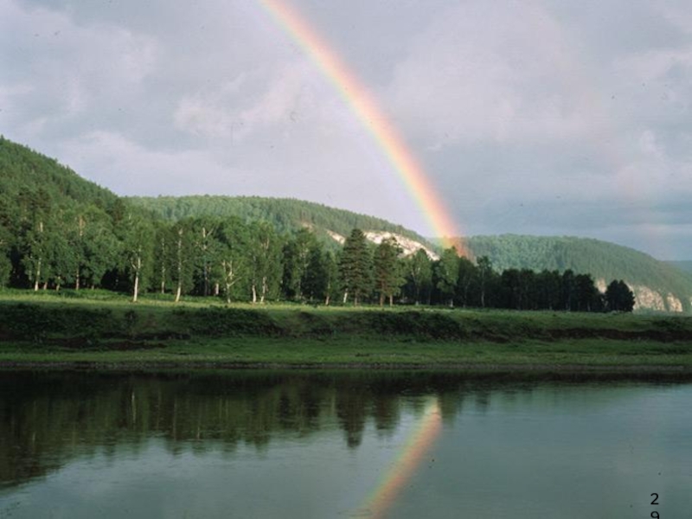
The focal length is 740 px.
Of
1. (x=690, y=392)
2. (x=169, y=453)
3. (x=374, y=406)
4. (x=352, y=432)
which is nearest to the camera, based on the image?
(x=169, y=453)

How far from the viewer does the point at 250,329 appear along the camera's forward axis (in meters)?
78.4

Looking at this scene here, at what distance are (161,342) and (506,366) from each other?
3271 centimetres

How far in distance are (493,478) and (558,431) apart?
11.6 m

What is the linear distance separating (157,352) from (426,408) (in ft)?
105

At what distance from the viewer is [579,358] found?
74125 millimetres

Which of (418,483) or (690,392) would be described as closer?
(418,483)

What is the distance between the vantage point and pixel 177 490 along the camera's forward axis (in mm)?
24281

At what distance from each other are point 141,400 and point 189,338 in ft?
100

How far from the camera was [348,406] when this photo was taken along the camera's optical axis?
142ft

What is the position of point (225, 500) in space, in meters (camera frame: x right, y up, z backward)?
(-3.77, -7.52, -23.16)

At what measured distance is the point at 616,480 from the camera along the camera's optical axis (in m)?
27.1

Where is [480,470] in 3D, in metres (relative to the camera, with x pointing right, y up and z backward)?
(5.14, -8.04, -28.33)

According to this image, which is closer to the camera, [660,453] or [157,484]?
[157,484]

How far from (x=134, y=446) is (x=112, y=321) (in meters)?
45.4

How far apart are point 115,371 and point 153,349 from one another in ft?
34.7

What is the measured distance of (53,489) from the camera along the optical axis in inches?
939

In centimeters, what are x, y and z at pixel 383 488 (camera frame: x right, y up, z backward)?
(126, -768, -2492)

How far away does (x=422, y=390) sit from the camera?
51.2m

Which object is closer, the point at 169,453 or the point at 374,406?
the point at 169,453

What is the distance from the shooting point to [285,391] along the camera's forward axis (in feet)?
161

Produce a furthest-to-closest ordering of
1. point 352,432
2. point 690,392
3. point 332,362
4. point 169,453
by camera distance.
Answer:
point 332,362, point 690,392, point 352,432, point 169,453

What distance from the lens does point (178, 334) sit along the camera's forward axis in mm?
74062
